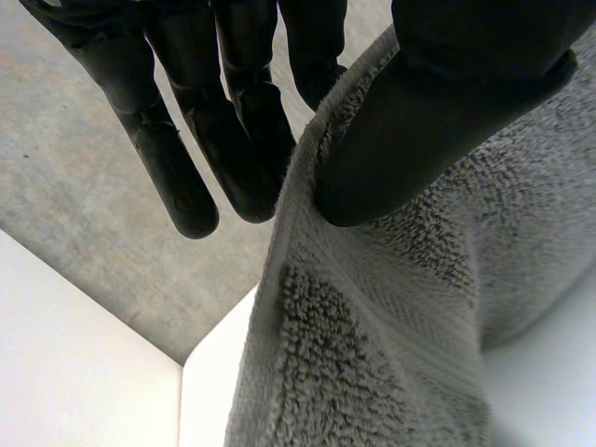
Q1. depth from camera for the spot at 32,403
Give it in inches.
A1. Looks like 17.1 inches.

Q2. the camera and the spot at 216,348 less than 10 inches apart?
A2. nope

Q3. How far does the spot at 216,348 sit from the spot at 32,403 in inches?
A3. It comes to 12.0 inches.

